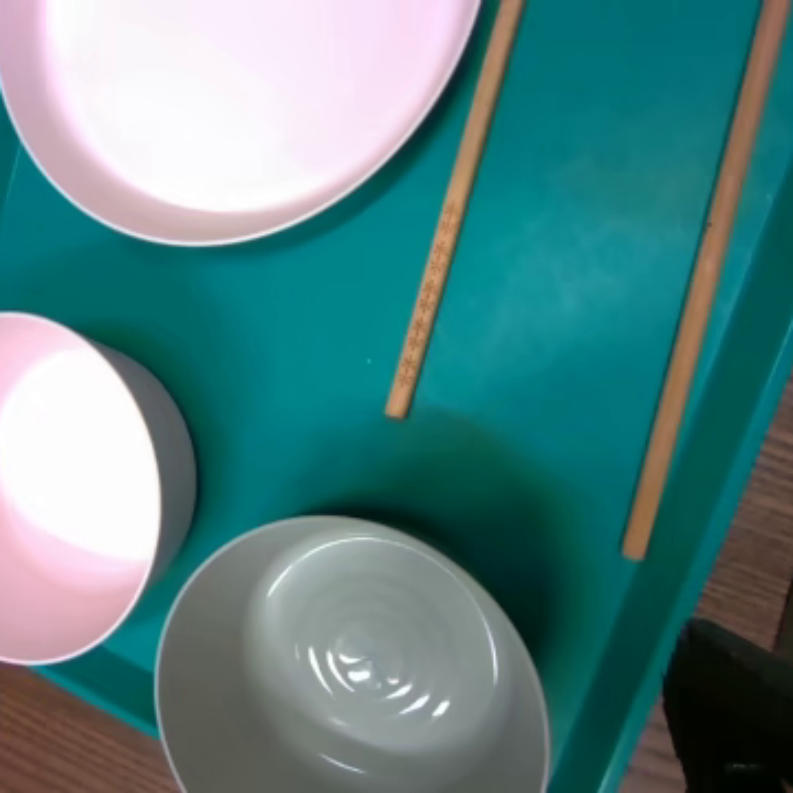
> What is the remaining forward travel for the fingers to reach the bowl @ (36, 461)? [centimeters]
About 18.1 centimeters along the axis.
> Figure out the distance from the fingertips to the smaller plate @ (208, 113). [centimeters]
roughly 22.0 centimeters
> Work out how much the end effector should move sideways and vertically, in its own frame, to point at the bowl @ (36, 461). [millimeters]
To line the gripper up with the bowl @ (36, 461) in its own frame, it should move 118 millimeters left and 75 millimeters down.
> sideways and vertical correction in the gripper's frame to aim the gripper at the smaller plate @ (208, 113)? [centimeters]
The gripper should go 4.3 centimeters left and 5.6 centimeters up.
